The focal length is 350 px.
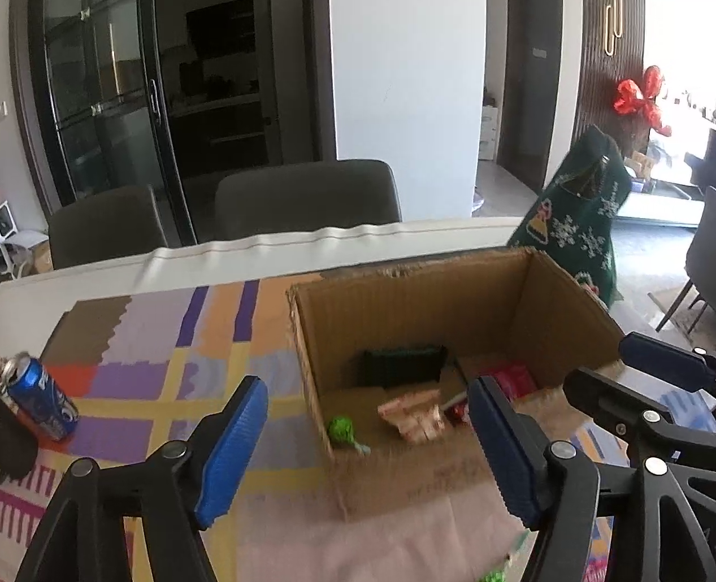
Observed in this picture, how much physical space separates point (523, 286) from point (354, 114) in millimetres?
1108

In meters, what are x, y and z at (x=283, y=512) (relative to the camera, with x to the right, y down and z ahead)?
(-0.067, 0.194, 0.256)

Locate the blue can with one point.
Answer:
(39, 396)

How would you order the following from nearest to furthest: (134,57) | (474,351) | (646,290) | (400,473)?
(400,473) → (474,351) → (134,57) → (646,290)

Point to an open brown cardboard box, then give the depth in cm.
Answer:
(429,297), 29.8 cm

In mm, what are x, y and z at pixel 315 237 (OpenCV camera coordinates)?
(-79, -97, 628)

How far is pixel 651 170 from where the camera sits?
1799 millimetres

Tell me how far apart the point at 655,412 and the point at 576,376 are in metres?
0.048

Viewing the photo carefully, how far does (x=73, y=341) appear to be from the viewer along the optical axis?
1.398 feet

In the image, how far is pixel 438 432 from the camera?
0.278 meters

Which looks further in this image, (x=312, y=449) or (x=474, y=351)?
(x=474, y=351)

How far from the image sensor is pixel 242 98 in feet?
8.789

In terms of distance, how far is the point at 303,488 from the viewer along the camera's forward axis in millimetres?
276

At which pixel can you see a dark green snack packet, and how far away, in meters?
(403, 366), 0.328 meters

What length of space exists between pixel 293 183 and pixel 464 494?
0.592 meters

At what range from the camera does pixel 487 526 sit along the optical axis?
0.234 m

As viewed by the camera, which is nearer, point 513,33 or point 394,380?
point 394,380

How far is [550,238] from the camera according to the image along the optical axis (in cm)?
36.3

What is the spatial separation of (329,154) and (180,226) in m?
0.786

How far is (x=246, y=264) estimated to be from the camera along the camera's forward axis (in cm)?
57.4
